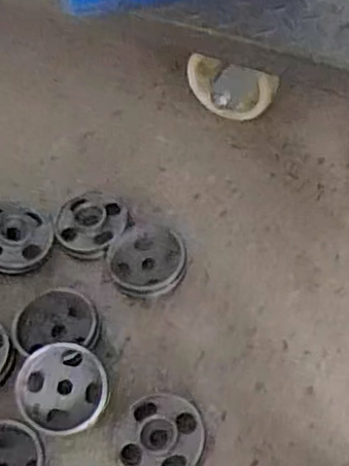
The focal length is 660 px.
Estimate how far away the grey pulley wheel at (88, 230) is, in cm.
77.6
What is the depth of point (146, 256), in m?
0.733
